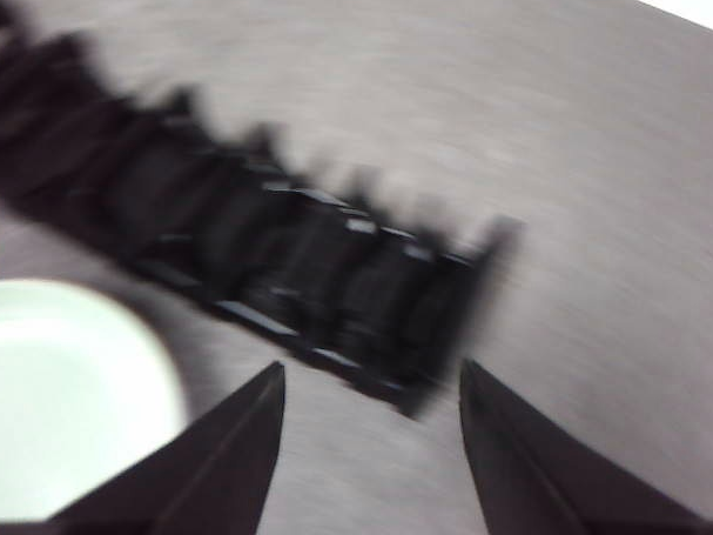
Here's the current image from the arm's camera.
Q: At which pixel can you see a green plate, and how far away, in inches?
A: (68, 387), 12.5 in
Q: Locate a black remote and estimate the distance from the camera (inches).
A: Black remote not visible.
